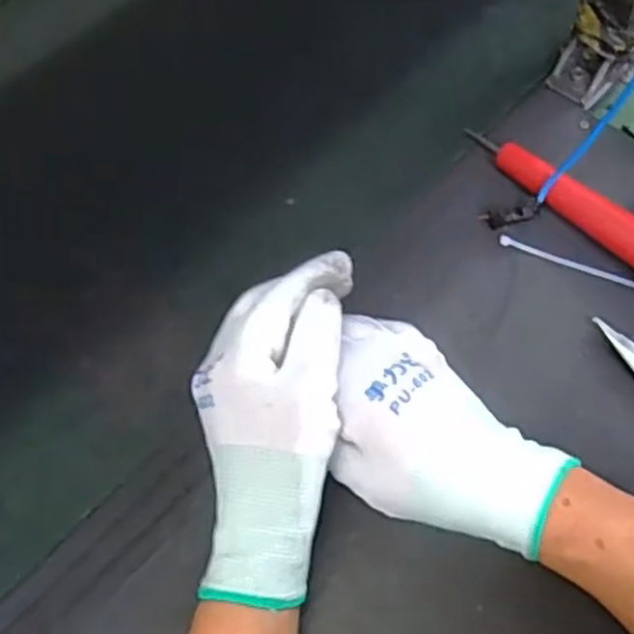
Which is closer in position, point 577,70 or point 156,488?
point 156,488

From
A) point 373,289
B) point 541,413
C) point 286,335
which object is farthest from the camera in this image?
point 373,289

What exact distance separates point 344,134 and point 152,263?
0.555ft

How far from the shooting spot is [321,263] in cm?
41.5

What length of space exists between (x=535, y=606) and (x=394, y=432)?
12.5 cm

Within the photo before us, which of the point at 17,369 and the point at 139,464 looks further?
the point at 17,369

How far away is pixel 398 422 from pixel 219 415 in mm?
87

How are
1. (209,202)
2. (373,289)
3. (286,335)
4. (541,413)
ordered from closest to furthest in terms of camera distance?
(286,335) < (541,413) < (373,289) < (209,202)

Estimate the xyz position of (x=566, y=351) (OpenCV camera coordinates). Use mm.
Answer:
(156, 22, 447)

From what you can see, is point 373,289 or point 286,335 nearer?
point 286,335

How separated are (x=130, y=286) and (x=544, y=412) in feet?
0.911

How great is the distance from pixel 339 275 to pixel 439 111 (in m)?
0.204

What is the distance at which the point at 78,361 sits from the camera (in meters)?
0.498

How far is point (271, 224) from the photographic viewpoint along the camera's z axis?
0.522m

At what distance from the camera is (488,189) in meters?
0.505

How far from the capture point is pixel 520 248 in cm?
48.2

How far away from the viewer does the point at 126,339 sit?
495mm

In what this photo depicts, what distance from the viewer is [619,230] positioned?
1.480 ft

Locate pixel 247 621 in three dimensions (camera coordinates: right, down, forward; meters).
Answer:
(-0.030, 0.138, 0.355)

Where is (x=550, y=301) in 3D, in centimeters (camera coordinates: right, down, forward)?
(15.0, -1.0, 46.2)

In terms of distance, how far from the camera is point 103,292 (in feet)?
1.688

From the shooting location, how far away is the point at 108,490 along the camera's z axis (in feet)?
1.474

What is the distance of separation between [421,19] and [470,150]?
150 mm
